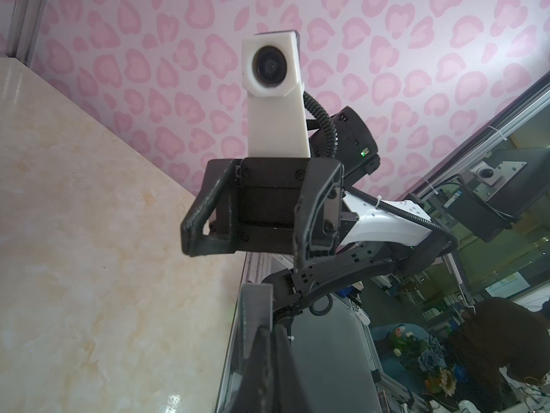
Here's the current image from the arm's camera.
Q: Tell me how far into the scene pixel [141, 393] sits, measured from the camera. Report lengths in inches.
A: About 12.2 in from the camera.
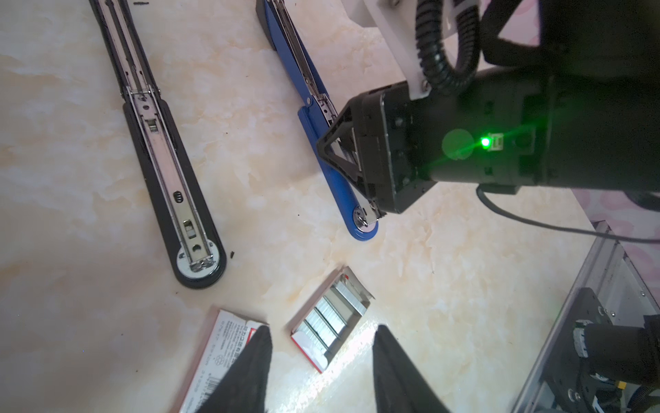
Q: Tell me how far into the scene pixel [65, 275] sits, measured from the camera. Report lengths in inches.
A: About 5.9 in from the camera.
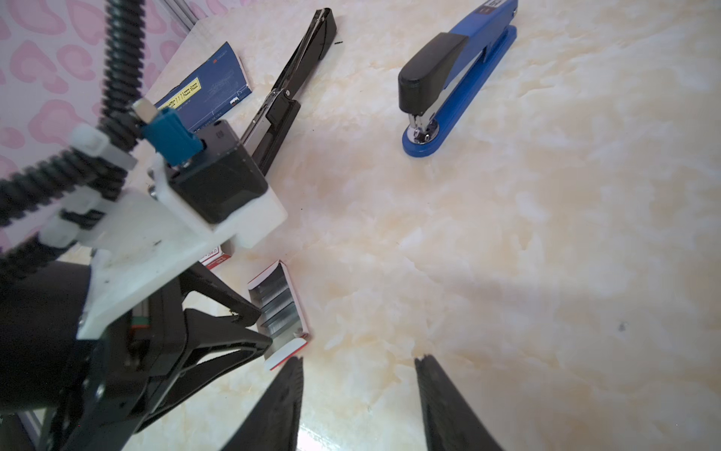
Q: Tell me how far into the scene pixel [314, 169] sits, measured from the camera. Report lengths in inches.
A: About 10.9 in from the camera.
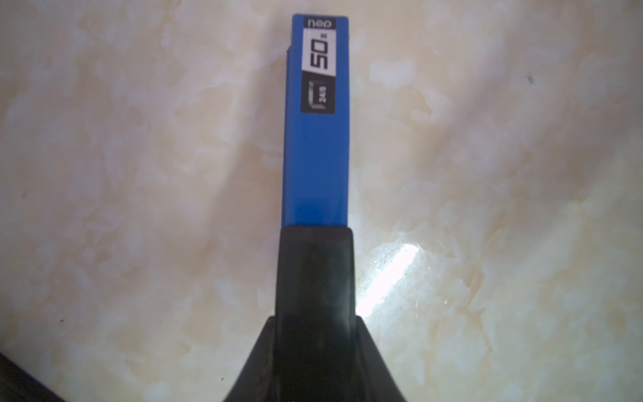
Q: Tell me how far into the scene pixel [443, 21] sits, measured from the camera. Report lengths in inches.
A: About 4.9 in from the camera.
